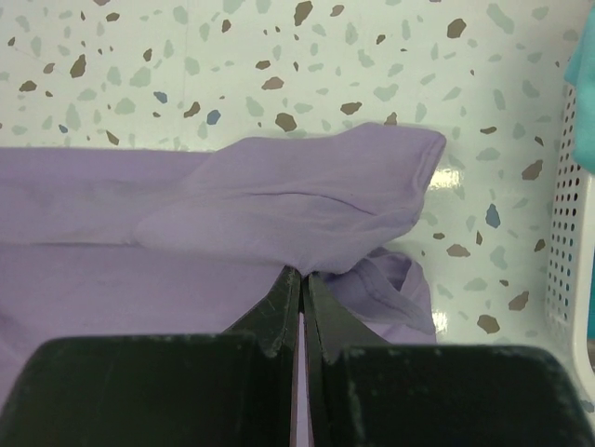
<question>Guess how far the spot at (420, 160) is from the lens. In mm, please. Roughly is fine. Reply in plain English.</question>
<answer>Roughly 307 mm from the viewpoint.</answer>
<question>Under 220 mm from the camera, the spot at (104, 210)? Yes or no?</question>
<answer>No</answer>
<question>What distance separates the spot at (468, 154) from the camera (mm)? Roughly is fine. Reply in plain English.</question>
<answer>Somewhere near 330 mm.</answer>
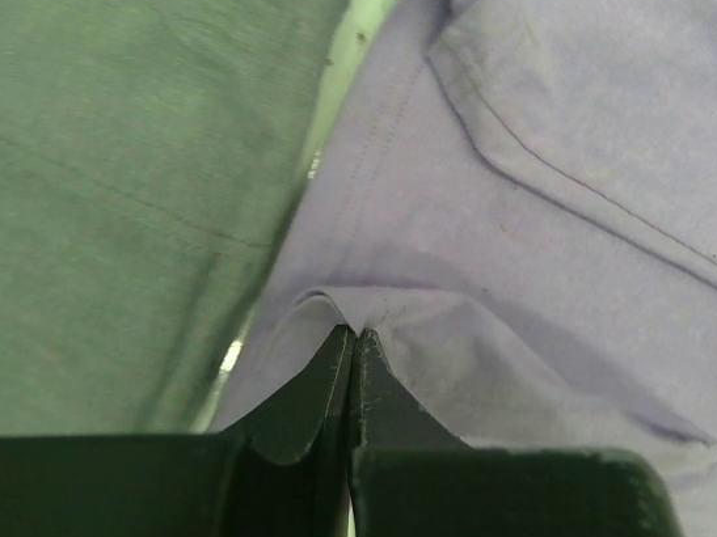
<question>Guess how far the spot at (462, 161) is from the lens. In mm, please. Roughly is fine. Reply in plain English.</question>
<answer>Roughly 177 mm from the viewpoint.</answer>
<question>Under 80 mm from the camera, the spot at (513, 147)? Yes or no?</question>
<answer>No</answer>
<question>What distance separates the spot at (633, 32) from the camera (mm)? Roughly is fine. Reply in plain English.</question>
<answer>Somewhere near 173 mm.</answer>
